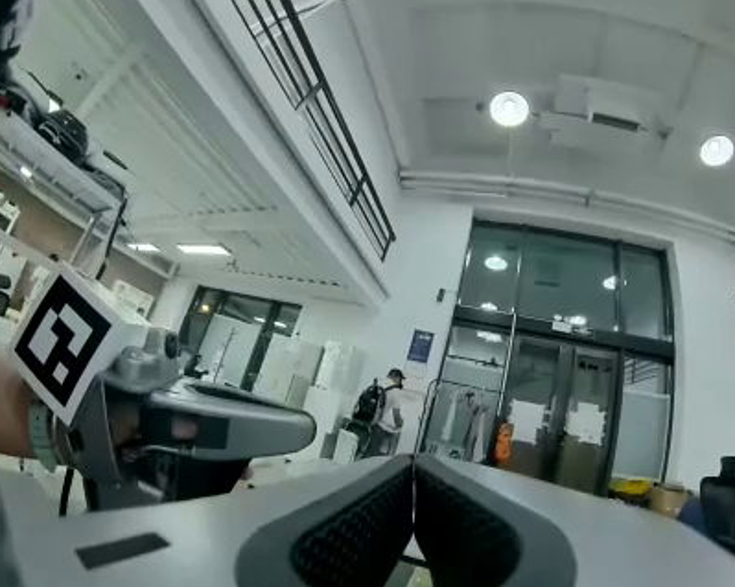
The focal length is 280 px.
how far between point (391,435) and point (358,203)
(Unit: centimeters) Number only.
310.7
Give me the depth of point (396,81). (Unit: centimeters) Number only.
403.5
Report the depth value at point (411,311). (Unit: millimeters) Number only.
4204
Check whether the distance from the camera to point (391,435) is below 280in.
Yes.
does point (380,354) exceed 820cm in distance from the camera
No.
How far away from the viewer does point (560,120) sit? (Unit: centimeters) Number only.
316.4
